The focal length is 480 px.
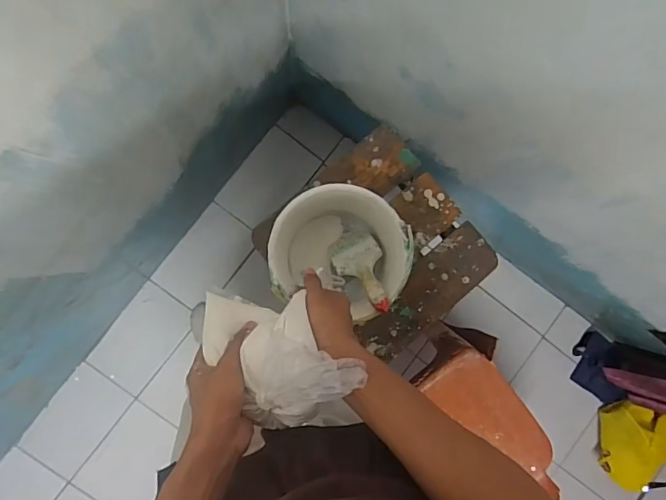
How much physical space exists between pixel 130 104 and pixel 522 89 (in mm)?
594

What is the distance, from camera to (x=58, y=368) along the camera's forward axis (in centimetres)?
128.0

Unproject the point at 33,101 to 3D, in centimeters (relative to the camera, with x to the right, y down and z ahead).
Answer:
(-34.1, -16.8, 58.1)

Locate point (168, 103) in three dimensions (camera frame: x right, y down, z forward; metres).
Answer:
(-0.276, -0.247, 0.842)

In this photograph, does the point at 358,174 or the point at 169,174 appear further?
the point at 169,174

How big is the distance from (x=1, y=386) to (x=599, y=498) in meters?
1.615

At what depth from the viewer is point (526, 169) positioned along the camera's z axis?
887mm

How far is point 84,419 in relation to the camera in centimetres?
138.1

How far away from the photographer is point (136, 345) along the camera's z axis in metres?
1.408

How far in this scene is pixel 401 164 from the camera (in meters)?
0.758

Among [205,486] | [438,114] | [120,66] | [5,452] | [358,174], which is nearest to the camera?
[205,486]

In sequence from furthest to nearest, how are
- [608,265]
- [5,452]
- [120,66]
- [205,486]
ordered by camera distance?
1. [5,452]
2. [608,265]
3. [120,66]
4. [205,486]

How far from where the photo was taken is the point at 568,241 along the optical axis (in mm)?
1052

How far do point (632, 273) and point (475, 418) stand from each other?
0.465m

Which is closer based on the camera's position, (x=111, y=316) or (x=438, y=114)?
(x=438, y=114)

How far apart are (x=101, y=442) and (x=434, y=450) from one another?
1260mm

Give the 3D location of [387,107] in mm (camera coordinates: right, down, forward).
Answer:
(123, -313, 1061)

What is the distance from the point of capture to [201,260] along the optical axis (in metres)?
1.425

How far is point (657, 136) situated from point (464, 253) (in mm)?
320

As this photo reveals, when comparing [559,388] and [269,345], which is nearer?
[269,345]

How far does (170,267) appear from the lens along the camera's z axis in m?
1.418

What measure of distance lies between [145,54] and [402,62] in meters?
0.416

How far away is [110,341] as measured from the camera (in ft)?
4.570
